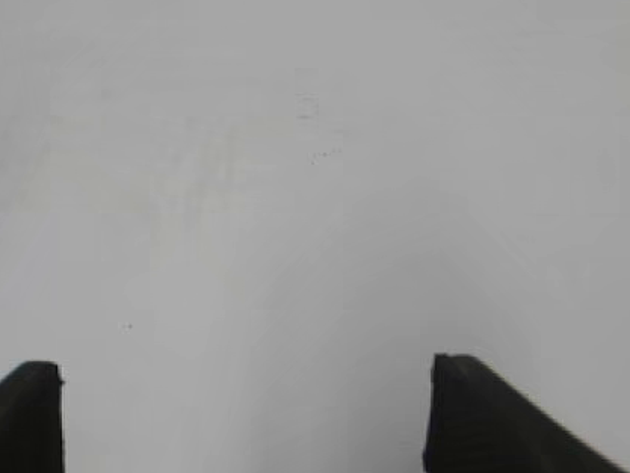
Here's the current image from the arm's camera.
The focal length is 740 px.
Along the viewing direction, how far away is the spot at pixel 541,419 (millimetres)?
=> approx. 99 mm
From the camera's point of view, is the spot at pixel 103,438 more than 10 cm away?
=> yep
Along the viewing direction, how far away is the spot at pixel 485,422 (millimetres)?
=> approx. 98 mm
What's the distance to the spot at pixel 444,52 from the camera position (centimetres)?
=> approx. 50 cm
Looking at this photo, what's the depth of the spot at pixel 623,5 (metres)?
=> approx. 0.52 m
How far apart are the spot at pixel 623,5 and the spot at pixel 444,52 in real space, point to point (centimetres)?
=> approx. 13 cm
